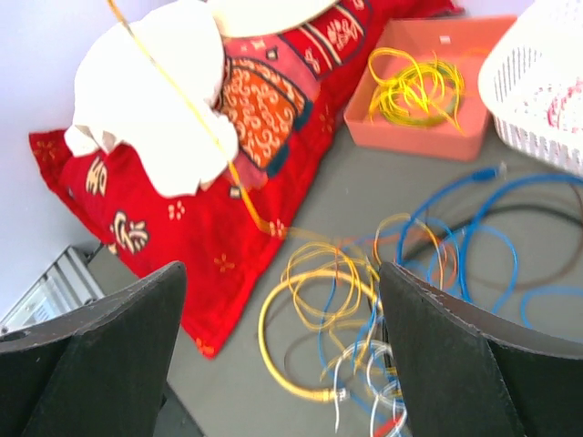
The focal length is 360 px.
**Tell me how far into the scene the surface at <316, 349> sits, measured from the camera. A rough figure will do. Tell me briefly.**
The surface at <316, 349> is at a depth of 45cm.

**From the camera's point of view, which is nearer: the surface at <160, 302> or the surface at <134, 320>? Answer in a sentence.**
In the comparison between the surface at <160, 302> and the surface at <134, 320>, the closer to the camera is the surface at <134, 320>.

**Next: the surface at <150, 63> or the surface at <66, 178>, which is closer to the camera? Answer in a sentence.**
In the depth comparison of the surface at <150, 63> and the surface at <66, 178>, the closer one is the surface at <150, 63>.

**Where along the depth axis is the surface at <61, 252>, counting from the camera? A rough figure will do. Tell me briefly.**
The camera depth at the surface at <61, 252> is 71cm.

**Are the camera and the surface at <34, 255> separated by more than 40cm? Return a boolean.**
true

